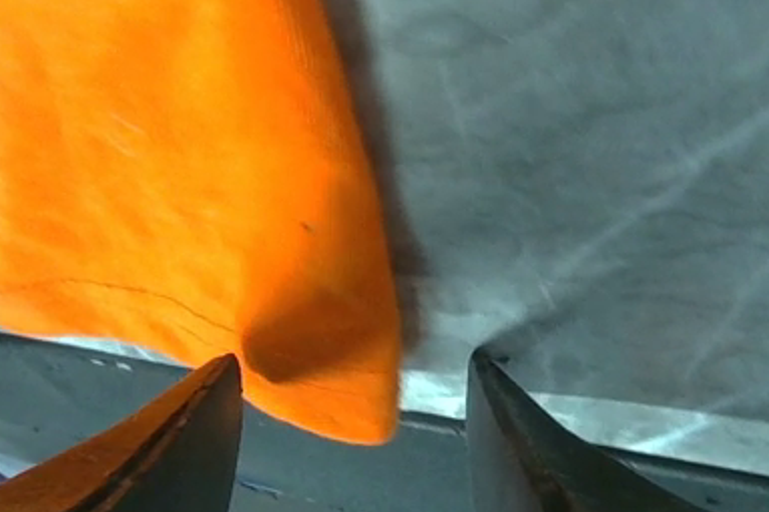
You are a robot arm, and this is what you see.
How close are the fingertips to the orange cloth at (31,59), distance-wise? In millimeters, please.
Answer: 77mm.
